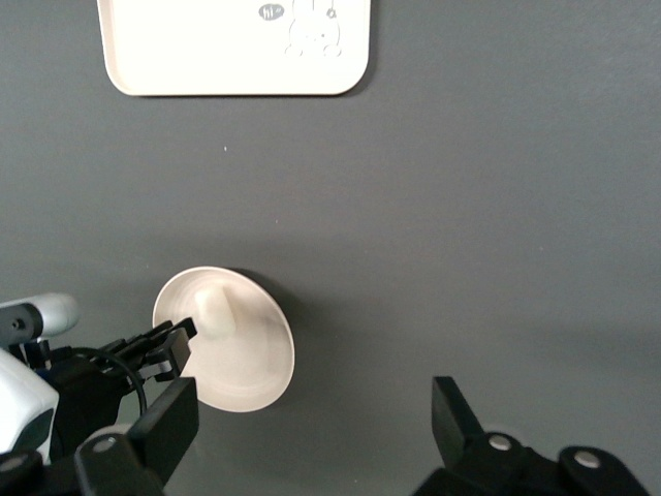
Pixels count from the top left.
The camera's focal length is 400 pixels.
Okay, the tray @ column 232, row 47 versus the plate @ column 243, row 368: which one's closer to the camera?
the tray

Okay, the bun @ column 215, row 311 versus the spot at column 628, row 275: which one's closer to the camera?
the spot at column 628, row 275

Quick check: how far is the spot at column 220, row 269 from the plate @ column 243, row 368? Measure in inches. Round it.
6 inches

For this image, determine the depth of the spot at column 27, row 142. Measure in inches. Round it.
21 inches

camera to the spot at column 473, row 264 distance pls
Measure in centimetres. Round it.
42 centimetres

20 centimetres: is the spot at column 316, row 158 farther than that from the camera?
yes

